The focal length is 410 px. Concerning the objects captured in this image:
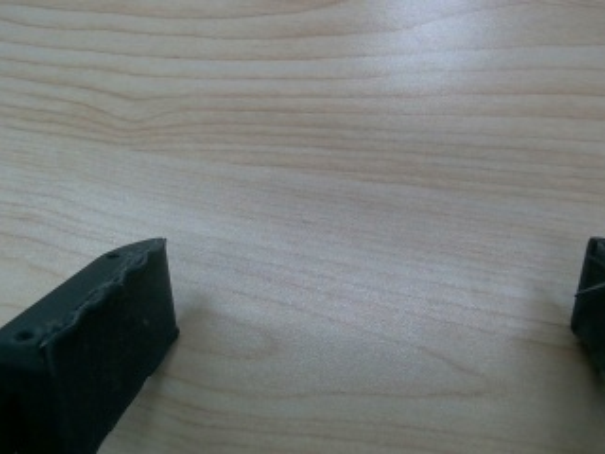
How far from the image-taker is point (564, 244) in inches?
4.02

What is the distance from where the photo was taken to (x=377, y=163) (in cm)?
11.8

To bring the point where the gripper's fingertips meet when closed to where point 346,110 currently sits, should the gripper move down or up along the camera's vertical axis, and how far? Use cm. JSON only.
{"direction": "up", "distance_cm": 4.3}

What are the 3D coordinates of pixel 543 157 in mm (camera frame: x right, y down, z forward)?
(71, -20, 114)

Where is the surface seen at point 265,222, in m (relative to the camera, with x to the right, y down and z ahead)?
(-0.010, -0.001, 0.112)

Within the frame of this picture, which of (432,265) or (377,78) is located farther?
(377,78)

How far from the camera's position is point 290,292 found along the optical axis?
10.3cm

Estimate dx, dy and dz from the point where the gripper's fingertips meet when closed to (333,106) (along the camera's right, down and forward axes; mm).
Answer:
(-9, -44, 17)

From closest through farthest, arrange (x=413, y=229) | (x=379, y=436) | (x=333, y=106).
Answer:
(x=379, y=436), (x=413, y=229), (x=333, y=106)

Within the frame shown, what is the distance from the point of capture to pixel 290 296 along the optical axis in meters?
0.102

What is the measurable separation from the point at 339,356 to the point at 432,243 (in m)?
0.038

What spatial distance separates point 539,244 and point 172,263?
0.314ft

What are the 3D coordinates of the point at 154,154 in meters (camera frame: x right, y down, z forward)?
(-0.043, -0.021, 0.125)

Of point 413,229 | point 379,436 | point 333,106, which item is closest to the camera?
point 379,436

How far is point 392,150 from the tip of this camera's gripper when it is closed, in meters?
0.031

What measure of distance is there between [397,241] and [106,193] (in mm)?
82

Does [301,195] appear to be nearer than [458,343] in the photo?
No

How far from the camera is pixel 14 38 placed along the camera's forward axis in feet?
0.500

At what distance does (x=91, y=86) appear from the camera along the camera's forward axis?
5.49 inches

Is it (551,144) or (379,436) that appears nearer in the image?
(379,436)

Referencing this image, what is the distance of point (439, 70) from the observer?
132 mm

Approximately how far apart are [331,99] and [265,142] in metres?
0.026

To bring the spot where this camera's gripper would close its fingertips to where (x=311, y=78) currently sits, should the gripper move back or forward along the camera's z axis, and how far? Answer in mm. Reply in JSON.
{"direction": "forward", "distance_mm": 23}

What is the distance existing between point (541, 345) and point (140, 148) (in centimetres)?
12.1

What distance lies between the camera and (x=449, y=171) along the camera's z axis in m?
0.115

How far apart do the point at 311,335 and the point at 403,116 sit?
72 millimetres

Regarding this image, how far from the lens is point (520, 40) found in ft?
0.446
